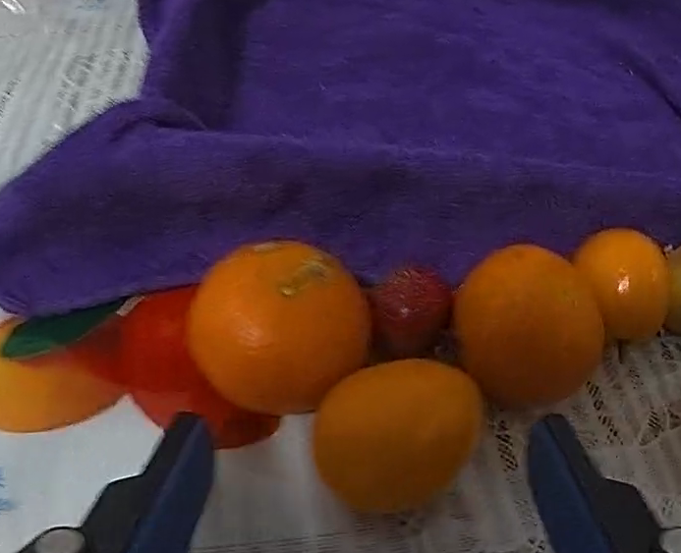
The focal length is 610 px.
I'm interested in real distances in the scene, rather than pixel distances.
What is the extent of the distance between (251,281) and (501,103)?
0.149 meters

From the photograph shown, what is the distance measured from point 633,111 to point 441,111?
98 millimetres

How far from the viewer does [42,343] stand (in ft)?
0.468

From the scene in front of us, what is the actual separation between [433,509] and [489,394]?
0.030 metres

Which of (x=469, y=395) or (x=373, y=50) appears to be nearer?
(x=469, y=395)

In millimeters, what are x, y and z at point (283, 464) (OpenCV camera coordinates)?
(-13, 42, 132)

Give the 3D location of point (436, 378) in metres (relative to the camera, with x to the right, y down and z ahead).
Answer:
(0.020, 0.021, 0.124)

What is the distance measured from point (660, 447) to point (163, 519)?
0.130 m

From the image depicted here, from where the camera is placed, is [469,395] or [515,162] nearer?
[469,395]

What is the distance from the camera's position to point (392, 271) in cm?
15.3

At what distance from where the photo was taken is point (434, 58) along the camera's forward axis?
0.247m

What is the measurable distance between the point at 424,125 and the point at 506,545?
14.7cm

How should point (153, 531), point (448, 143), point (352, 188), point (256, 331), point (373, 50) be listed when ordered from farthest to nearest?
point (373, 50)
point (448, 143)
point (352, 188)
point (256, 331)
point (153, 531)

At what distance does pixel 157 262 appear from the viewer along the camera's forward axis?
0.153m

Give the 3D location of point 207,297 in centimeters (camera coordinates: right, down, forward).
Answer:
(-2.9, 0.5, 13.1)

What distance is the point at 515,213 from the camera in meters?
0.158

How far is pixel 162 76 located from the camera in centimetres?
16.4

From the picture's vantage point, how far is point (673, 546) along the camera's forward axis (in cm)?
6.9

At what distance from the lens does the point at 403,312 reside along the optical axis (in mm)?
144

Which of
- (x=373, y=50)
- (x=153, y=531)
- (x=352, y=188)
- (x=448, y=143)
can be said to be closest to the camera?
(x=153, y=531)

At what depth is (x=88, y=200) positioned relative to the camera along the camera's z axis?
0.461 ft

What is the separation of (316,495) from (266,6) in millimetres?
225

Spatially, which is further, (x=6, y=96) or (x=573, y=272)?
(x=6, y=96)
